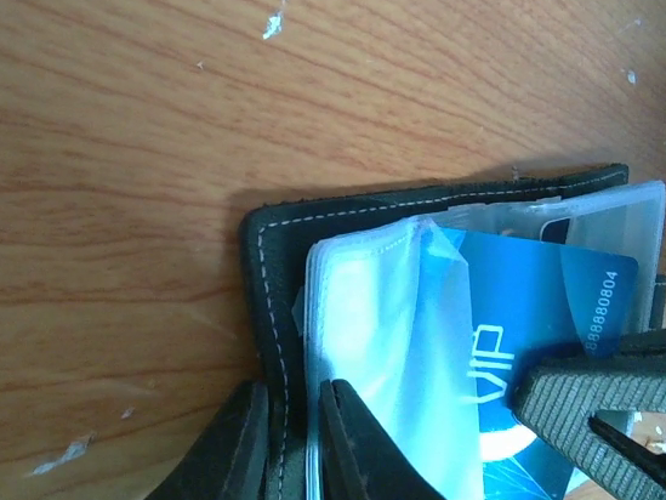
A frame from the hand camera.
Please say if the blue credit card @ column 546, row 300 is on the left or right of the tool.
right
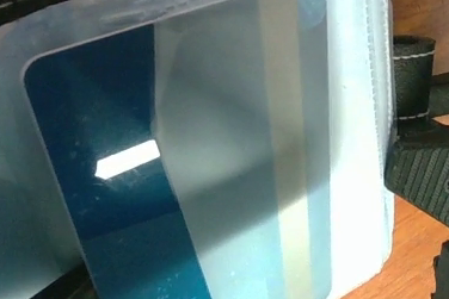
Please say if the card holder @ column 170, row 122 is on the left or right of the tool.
left
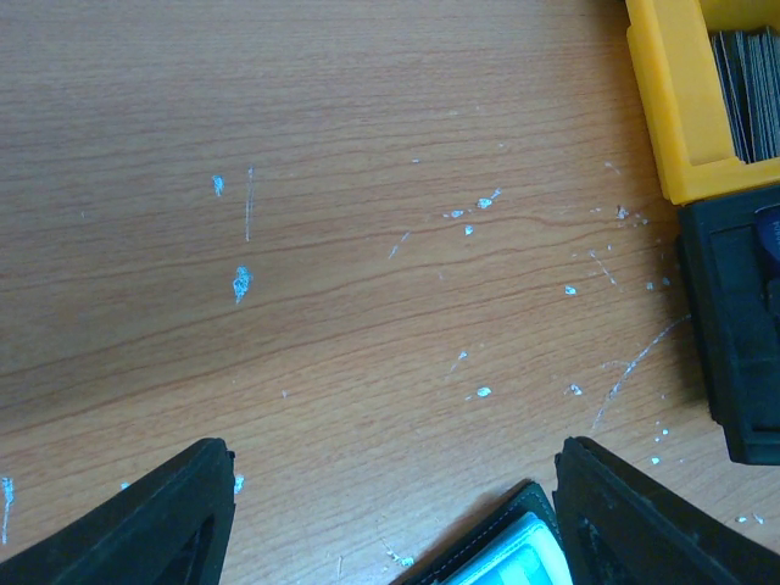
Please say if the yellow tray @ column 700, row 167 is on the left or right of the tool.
right
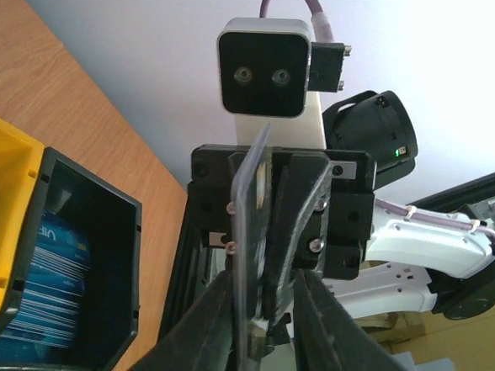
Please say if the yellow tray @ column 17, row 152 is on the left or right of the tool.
left
